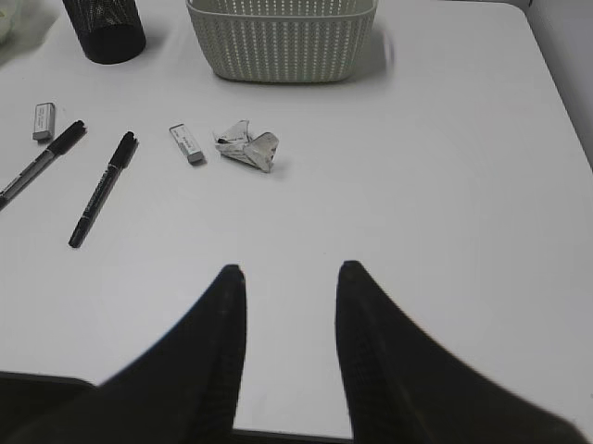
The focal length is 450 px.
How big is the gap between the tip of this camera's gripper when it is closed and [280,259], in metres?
0.270

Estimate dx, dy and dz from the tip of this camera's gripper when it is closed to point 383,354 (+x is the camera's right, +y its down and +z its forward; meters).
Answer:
(0.016, 0.000, -0.043)

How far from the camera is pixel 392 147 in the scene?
1.548ft

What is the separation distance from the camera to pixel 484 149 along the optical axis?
0.469 meters

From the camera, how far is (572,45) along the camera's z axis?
551mm

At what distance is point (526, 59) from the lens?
1.844 ft

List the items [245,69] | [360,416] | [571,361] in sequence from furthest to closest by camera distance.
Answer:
1. [245,69]
2. [571,361]
3. [360,416]

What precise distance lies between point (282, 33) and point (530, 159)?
0.283 m

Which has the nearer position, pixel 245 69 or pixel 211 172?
pixel 211 172

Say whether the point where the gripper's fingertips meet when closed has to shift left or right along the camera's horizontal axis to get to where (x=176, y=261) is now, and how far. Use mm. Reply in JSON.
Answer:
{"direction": "left", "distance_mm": 103}

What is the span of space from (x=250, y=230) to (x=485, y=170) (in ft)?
0.782

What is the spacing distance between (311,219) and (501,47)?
0.363 meters

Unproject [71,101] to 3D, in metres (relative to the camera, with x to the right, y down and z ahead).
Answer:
(-0.254, -0.117, 0.515)

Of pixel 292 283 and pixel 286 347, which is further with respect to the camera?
pixel 292 283

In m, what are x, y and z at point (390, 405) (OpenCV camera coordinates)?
(0.014, 0.030, 0.068)

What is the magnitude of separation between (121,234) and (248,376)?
0.565 ft

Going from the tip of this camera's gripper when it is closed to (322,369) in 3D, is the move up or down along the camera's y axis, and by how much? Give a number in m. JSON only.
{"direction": "down", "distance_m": 0.095}

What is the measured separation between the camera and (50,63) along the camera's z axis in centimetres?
55.9

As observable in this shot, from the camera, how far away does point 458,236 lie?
1.326 feet

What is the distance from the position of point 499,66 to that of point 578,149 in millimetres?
147

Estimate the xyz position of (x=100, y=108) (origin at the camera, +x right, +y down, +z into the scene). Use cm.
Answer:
(-21.9, -10.7, 50.7)

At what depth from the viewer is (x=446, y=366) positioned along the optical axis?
74 mm

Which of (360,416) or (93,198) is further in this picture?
(93,198)

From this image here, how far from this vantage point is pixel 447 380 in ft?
0.228

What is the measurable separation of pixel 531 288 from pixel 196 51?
459 millimetres

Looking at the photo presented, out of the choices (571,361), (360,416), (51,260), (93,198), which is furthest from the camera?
(93,198)

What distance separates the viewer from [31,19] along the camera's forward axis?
617mm
